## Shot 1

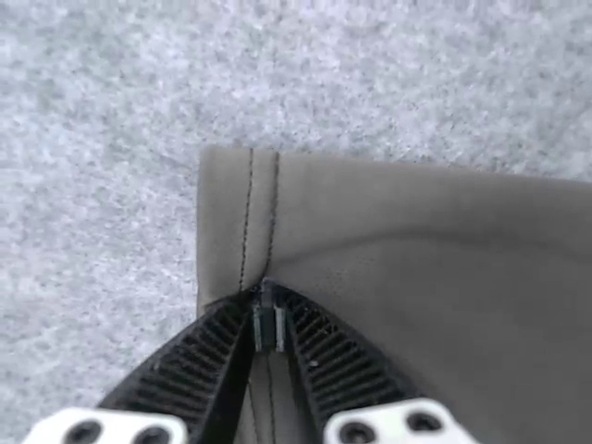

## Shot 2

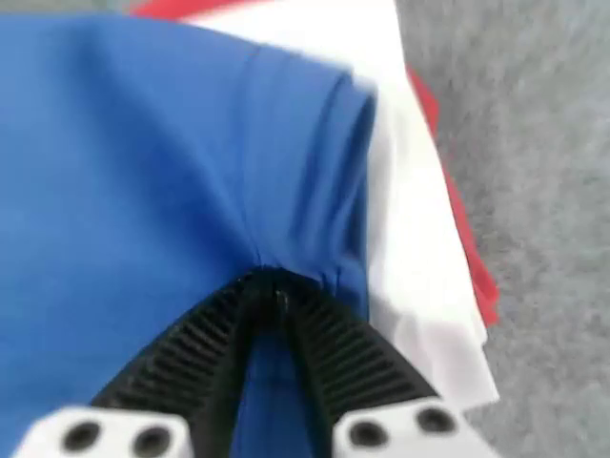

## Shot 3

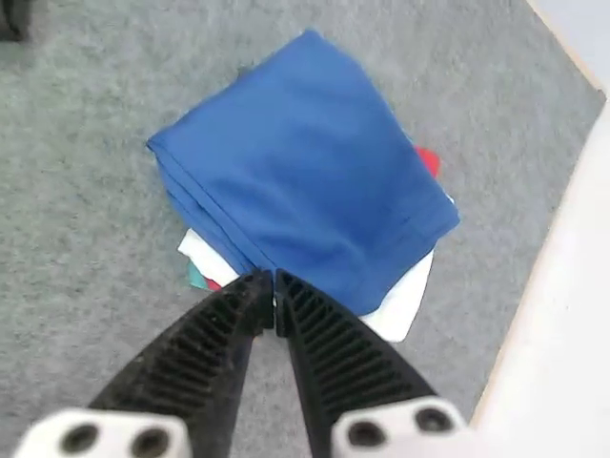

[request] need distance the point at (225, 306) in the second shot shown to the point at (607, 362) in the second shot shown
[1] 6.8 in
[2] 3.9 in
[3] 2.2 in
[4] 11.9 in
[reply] [1]
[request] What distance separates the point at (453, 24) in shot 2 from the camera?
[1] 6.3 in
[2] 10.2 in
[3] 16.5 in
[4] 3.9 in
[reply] [1]
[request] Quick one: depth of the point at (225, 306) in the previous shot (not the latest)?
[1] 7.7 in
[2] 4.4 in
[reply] [2]
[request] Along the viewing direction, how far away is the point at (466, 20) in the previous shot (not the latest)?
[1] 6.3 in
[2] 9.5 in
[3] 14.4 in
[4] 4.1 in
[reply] [1]
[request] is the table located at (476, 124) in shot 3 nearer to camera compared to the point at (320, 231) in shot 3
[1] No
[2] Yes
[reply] [1]
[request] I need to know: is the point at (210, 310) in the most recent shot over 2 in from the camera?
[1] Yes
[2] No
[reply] [1]
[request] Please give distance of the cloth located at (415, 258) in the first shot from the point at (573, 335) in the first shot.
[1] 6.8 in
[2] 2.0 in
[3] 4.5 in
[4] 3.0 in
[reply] [2]
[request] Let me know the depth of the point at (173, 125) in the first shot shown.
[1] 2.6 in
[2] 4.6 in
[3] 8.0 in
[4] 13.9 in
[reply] [2]
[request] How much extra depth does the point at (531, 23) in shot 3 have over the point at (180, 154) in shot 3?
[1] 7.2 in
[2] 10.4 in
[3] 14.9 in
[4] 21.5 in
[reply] [1]
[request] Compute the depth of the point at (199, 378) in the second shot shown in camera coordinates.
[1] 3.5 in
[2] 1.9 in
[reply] [1]
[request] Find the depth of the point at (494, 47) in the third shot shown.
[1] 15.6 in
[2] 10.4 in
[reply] [1]
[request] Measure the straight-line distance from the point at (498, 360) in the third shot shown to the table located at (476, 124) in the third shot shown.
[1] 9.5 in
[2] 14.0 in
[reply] [1]
